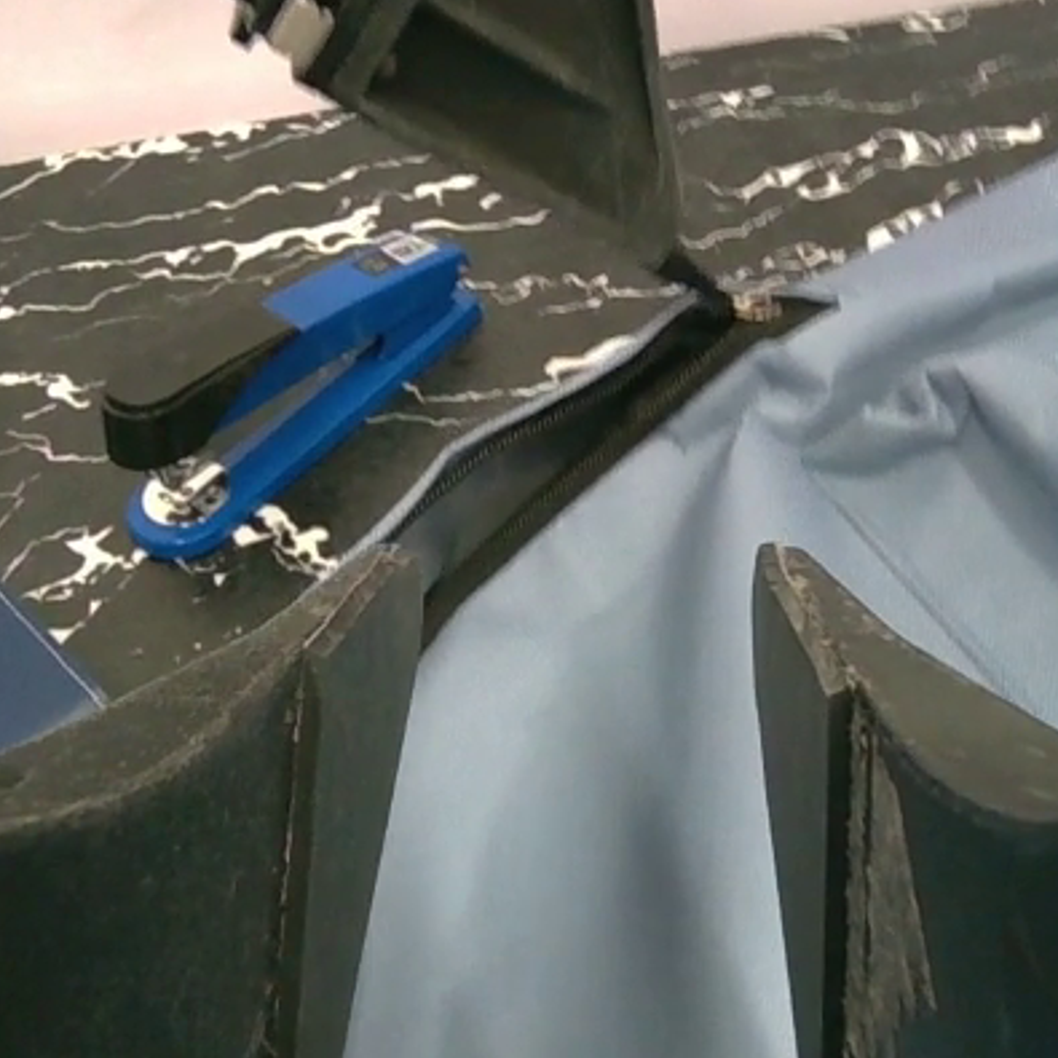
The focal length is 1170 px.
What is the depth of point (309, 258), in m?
0.481
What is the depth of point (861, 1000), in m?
0.077
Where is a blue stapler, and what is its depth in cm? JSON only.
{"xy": [301, 360], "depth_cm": 38.4}
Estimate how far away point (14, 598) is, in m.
0.365
